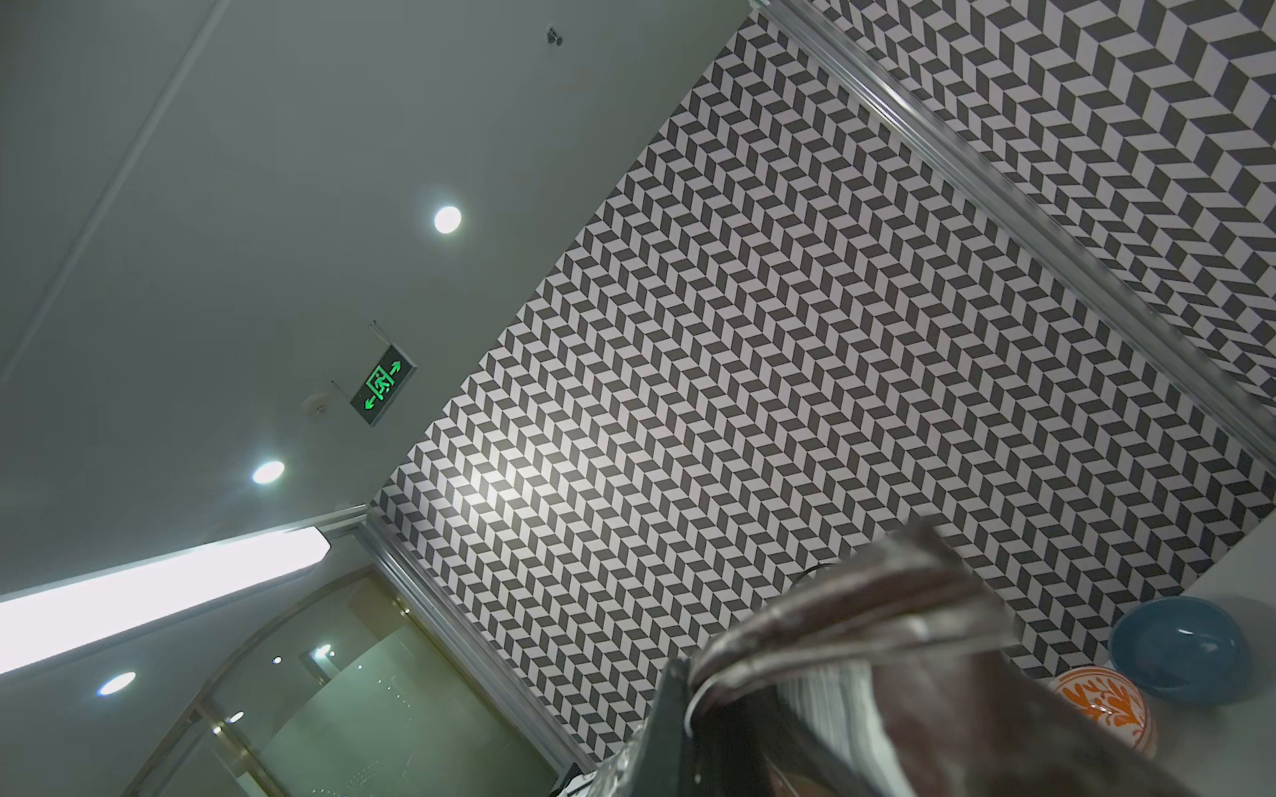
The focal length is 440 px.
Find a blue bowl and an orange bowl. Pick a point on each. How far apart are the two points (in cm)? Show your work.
Blue bowl: pixel (1180, 645), depth ~ 48.6 cm
Orange bowl: pixel (1105, 705), depth ~ 48.4 cm
Offset across the image ~ 10.5 cm
Depth offset = 48.6 - 48.4 = 0.2 cm
Straight-line distance = sqrt(offset across the image**2 + depth offset**2) = sqrt(10.5**2 + 0.2**2) = 10.5 cm
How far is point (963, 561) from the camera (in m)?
0.07
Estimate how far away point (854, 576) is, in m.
0.07
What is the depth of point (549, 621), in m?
0.71
